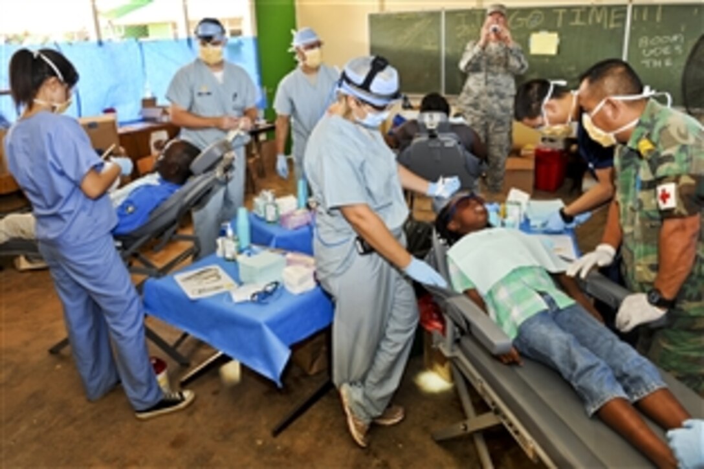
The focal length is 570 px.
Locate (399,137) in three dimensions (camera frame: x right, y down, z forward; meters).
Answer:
(0.29, -0.59, 3.46)

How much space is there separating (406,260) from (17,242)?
6.32 feet

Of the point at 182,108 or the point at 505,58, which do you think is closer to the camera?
the point at 182,108

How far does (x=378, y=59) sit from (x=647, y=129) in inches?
32.1

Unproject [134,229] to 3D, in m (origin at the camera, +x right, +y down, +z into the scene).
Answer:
(-0.95, -0.02, 2.48)

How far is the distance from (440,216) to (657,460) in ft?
3.71

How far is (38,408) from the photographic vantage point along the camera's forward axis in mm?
2449

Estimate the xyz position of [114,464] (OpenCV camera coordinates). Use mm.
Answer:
(-880, 852, 2094)

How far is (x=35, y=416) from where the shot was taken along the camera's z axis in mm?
2395

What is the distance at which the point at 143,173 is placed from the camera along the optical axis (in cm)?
454

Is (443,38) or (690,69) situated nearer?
(690,69)

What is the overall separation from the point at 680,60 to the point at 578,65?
750 millimetres

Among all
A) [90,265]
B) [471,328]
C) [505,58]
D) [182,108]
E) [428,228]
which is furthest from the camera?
[505,58]

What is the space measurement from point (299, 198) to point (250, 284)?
2.97 feet

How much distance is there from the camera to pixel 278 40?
667 centimetres

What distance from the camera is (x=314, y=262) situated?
2.16m

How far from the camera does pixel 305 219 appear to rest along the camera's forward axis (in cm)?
273

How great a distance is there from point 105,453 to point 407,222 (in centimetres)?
161

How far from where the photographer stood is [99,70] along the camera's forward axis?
5.11 meters

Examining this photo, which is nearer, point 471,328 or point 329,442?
point 471,328

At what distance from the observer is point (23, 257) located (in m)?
3.94

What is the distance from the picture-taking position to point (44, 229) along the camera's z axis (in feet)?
6.73

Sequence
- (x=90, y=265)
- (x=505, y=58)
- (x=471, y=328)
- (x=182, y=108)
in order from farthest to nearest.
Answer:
(x=505, y=58), (x=182, y=108), (x=90, y=265), (x=471, y=328)
